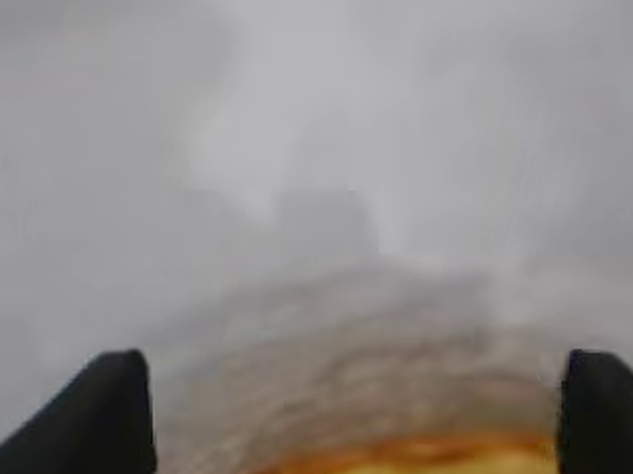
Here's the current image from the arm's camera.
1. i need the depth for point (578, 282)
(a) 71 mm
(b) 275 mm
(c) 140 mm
(b)
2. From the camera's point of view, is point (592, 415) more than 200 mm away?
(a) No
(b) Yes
(a)
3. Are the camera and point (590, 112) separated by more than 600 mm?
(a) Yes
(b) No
(b)
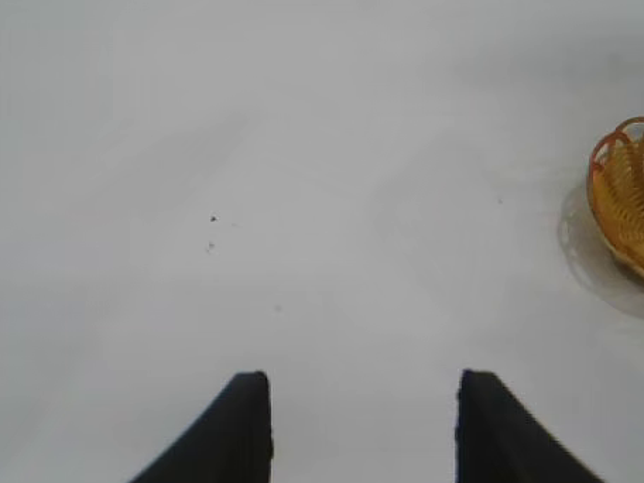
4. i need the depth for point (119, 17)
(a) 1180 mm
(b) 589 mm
(b)
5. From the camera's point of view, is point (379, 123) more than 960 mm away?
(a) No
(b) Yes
(a)
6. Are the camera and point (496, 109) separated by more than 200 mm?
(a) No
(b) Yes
(b)
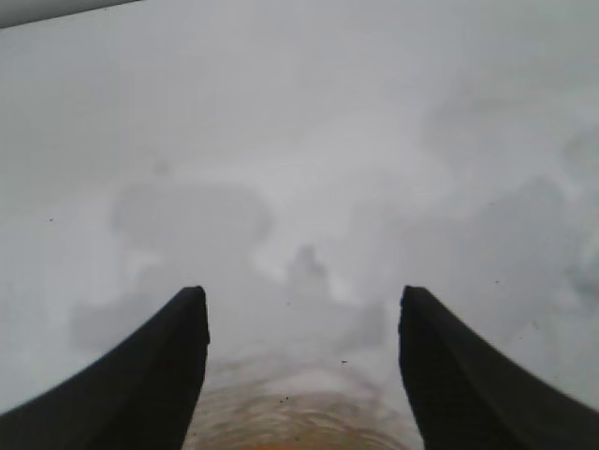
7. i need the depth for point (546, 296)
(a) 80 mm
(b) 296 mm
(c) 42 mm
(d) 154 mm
(b)
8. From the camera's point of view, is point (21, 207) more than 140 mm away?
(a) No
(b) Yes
(b)
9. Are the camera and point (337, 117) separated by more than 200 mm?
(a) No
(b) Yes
(b)
